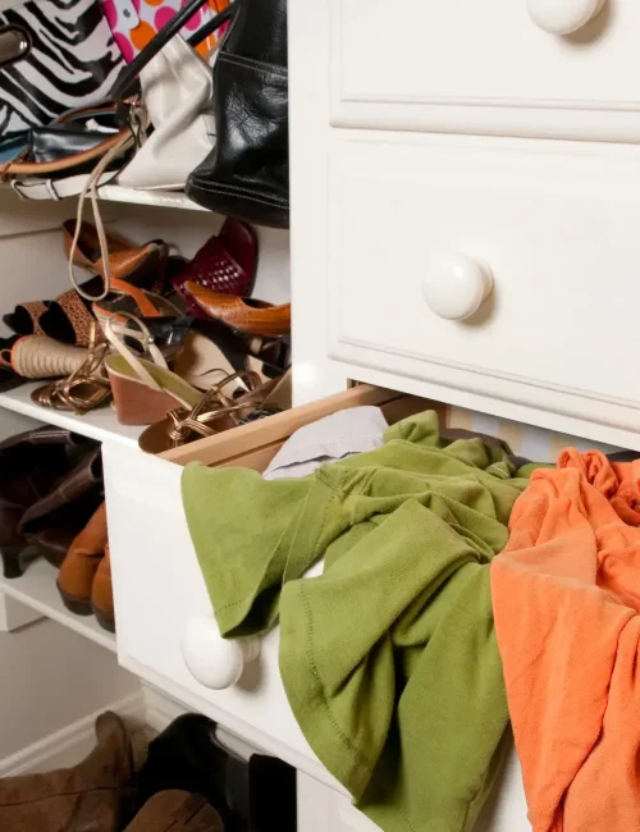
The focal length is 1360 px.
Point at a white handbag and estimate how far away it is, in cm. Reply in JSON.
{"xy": [173, 119], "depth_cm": 185.9}
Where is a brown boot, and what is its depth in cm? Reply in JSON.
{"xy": [83, 565], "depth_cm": 210.5}
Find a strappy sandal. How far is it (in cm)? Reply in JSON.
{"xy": [147, 376], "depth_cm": 187.9}
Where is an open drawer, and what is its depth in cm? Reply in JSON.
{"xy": [188, 620], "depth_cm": 139.8}
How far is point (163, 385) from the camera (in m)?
1.911
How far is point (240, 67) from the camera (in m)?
1.696
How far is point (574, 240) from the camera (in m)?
1.401
